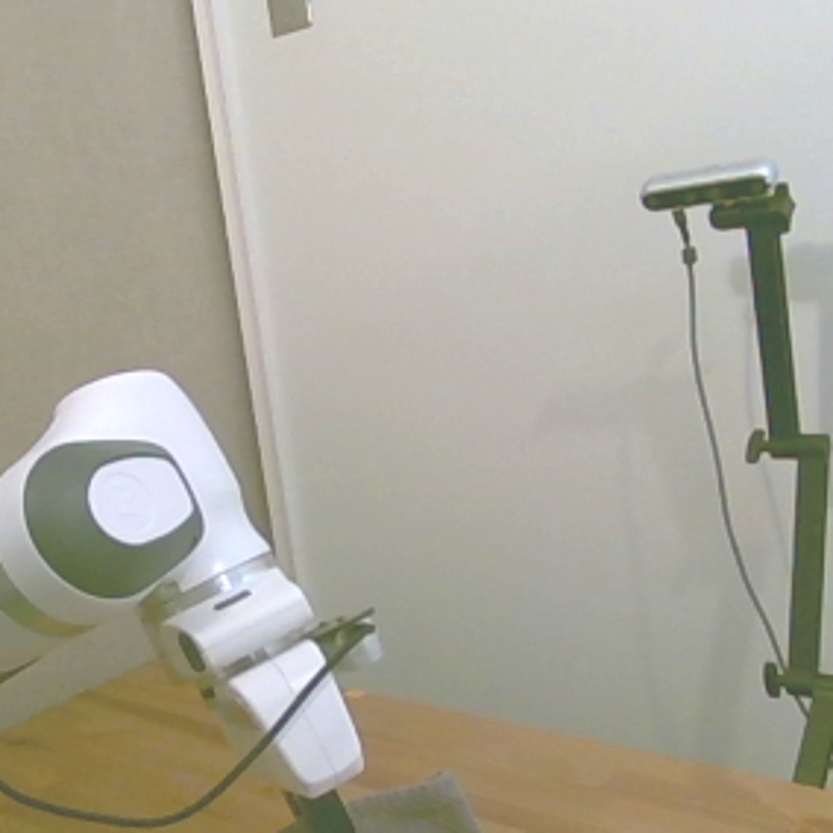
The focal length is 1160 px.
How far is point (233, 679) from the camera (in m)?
0.59
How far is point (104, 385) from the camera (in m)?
0.65
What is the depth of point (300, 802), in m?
0.66
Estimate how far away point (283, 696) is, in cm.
58.9
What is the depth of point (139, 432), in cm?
63.5
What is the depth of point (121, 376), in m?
0.65
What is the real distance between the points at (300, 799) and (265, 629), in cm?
11.8
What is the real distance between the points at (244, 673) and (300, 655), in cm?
3.0
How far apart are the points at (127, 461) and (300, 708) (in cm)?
15.4
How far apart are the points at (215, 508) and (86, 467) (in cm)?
10.0
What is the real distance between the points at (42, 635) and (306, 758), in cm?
15.1
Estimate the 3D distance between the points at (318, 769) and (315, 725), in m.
0.02
